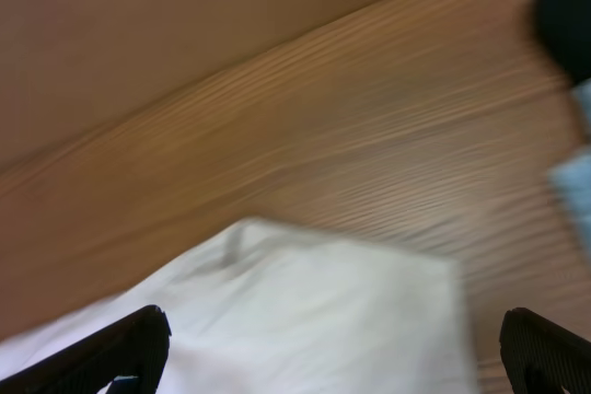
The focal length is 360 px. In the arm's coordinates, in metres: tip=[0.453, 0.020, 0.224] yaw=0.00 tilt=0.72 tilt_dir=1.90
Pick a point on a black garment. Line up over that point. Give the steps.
Black garment: pixel (571, 21)
Where the gripper would land: (405, 298)
Error right in the image ≈ 0.148 m
Error up in the image ≈ 0.227 m
Image right, in the arm's axes = (cos(yaw), sin(yaw)) = (cos(0.00), sin(0.00)) = (1.000, 0.000)
Image up, in the arm's axes = (-sin(yaw), cos(yaw)) = (0.000, 1.000)
Move = error right × image right + error up × image up = 0.148 × (1.000, 0.000) + 0.227 × (0.000, 1.000) = (0.148, 0.227) m
New position = tip + move = (0.453, 0.020) + (0.148, 0.227) = (0.601, 0.247) m
Distance to move = √(0.148² + 0.227²) = 0.271 m
Lined up to begin with (within 0.02 m)? 0.271 ≥ 0.02, so no
